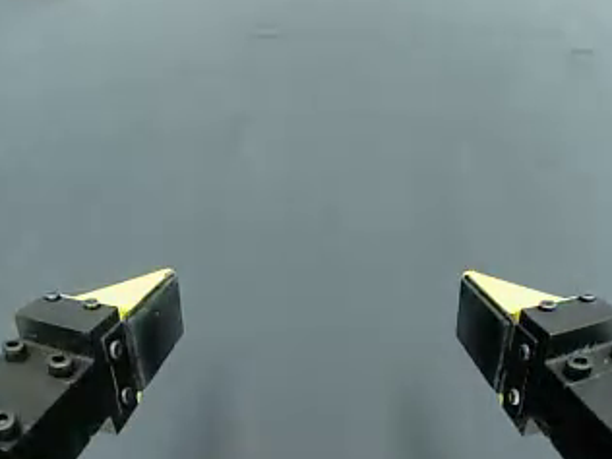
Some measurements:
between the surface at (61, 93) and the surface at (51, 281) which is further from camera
Farther: the surface at (61, 93)

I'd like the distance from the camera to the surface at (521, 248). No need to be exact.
The depth is 23 centimeters.

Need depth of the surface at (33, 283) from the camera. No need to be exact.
Approximately 23 centimeters.

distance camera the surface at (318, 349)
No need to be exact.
22 centimeters.

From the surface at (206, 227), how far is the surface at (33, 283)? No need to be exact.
Roughly 13 centimeters in a straight line.

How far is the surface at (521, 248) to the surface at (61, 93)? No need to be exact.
Somewhere around 39 centimeters.

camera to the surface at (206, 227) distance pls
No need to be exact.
25 centimeters or so.

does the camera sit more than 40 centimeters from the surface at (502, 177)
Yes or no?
No

